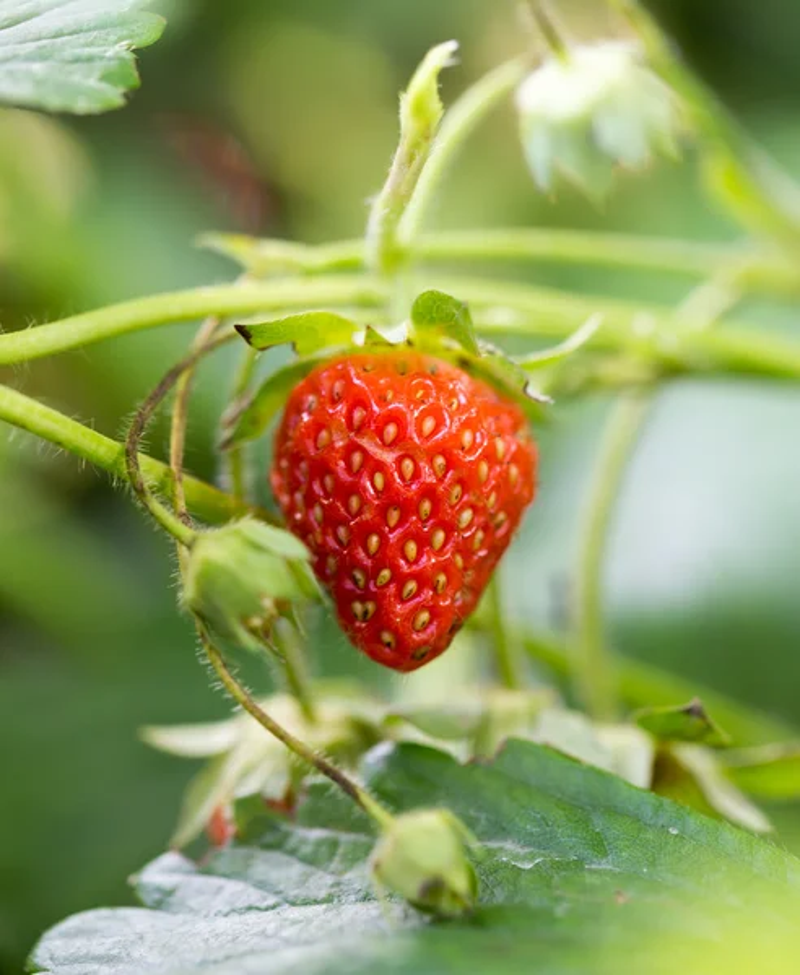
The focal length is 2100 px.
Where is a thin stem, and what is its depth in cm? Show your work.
Position in the image: (594, 558)
Edges: (591, 714), (623, 395)
Size in the image = sqrt((623 - 591)^2 + (714 - 395)^2) = 321 px
Physical size ≈ 2.7 cm
Depth = focal length * physical size / size in the image = 2100 * 2.7 / 321 = 17.7 cm
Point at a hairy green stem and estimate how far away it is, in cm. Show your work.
Position in the image: (555, 252)
Edges: (223, 252), (799, 272)
Size in the image = sqrt((799 - 223)^2 + (272 - 252)^2) = 576 px
Physical size ≈ 5.0 cm
Depth = focal length * physical size / size in the image = 2100 * 5.0 / 576 = 18.2 cm
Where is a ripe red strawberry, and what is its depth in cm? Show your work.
Position in the image: (402, 494)
Edges: (389, 355), (418, 663)
Size in the image = sqrt((418 - 389)^2 + (663 - 355)^2) = 309 px
Physical size ≈ 2.1 cm
Depth = focal length * physical size / size in the image = 2100 * 2.1 / 309 = 14.3 cm
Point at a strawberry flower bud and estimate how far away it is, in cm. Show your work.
Position in the image: (595, 116)
Edges: (522, 142), (670, 90)
Size in the image = sqrt((670 - 522)^2 + (142 - 90)^2) = 157 px
Physical size ≈ 1.2 cm
Depth = focal length * physical size / size in the image = 2100 * 1.2 / 157 = 16.1 cm
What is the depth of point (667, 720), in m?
0.146
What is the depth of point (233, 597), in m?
0.125
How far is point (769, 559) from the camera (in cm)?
23.3
